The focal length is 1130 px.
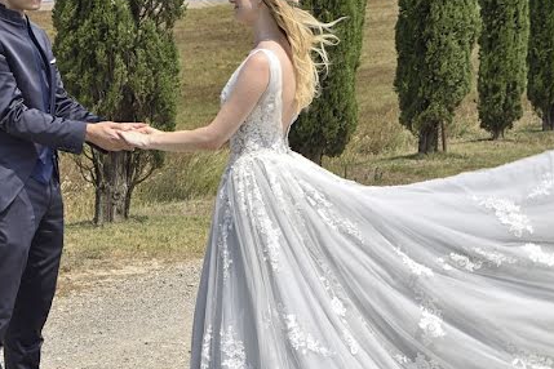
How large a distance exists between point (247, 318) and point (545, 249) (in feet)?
4.53

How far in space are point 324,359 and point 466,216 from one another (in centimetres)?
94

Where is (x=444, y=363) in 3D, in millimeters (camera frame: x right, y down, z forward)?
(739, 788, 4978)

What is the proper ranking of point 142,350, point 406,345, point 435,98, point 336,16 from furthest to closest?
1. point 435,98
2. point 336,16
3. point 142,350
4. point 406,345

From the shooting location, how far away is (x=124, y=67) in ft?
40.3

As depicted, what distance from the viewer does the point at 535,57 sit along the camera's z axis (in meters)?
25.7

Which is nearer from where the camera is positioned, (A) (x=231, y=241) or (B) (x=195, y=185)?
(A) (x=231, y=241)

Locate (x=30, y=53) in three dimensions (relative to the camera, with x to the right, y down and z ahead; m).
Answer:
(-1.20, -0.64, 5.50)

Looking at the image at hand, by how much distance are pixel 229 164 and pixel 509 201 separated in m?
1.35

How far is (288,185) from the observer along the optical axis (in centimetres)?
525

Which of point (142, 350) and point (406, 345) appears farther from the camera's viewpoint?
point (142, 350)

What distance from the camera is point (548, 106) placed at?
26.1 metres

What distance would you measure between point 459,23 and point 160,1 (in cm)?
855

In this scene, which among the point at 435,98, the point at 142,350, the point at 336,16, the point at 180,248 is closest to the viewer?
the point at 142,350

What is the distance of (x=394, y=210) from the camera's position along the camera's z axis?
17.1 feet

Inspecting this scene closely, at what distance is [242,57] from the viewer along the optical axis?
4600 centimetres

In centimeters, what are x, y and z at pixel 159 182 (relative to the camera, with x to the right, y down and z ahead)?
(-171, -3, 1644)

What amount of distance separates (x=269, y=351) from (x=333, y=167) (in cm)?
1309

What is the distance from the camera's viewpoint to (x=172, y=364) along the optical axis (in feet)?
23.6

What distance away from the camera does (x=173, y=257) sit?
425 inches

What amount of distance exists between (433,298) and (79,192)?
36.3 feet

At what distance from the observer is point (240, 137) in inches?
212

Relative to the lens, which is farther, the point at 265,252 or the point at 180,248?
the point at 180,248
